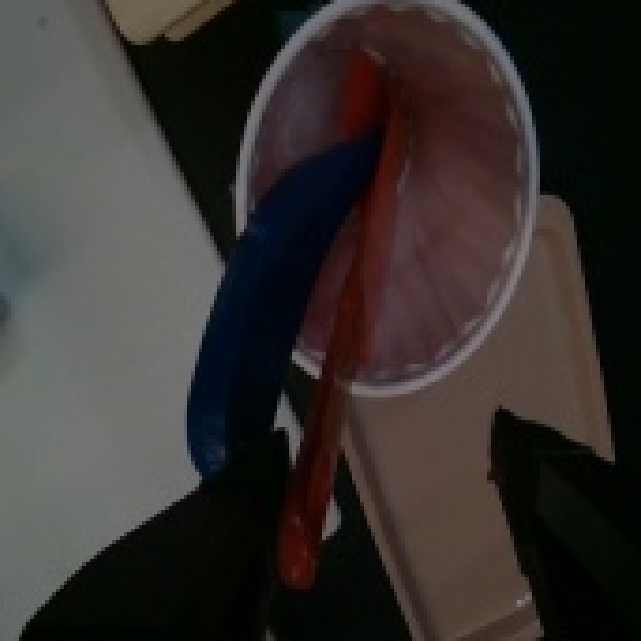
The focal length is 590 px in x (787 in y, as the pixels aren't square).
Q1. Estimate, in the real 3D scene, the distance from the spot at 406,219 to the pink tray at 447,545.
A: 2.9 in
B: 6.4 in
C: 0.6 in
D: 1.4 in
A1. B

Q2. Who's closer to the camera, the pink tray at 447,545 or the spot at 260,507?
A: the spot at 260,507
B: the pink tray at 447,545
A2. A

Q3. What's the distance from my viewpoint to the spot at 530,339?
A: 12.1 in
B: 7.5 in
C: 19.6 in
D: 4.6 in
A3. A

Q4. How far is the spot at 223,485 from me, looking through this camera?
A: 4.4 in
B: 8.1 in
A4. A

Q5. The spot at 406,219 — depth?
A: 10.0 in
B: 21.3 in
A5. A

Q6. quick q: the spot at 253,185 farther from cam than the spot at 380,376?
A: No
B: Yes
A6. A

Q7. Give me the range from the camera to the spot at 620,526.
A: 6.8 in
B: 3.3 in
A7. B

